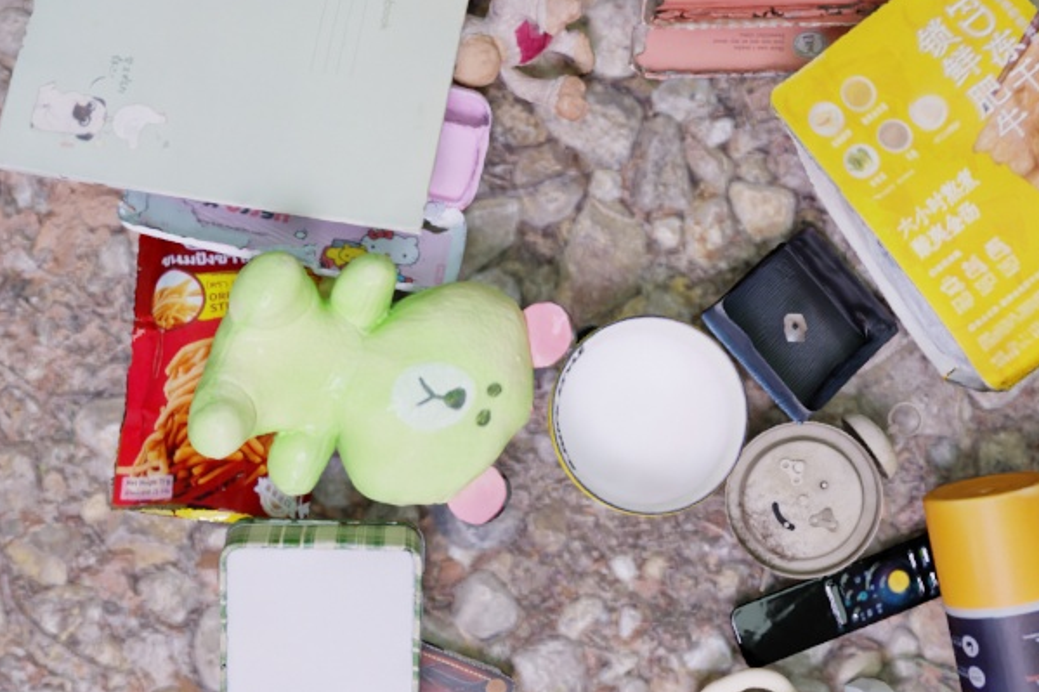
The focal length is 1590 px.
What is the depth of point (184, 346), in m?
0.921
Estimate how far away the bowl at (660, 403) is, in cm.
95.0
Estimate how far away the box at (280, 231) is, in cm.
94.9
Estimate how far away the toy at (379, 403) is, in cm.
89.3
